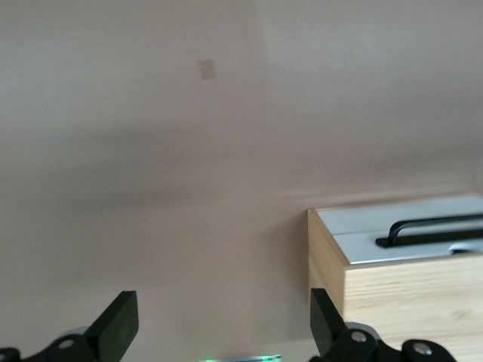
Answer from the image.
Prompt: Is the target, the handle, left or right of where the fingers are?
Response: Right

Prompt: how far do the fingers have to go forward to get to the handle
Response: Approx. 255 millimetres

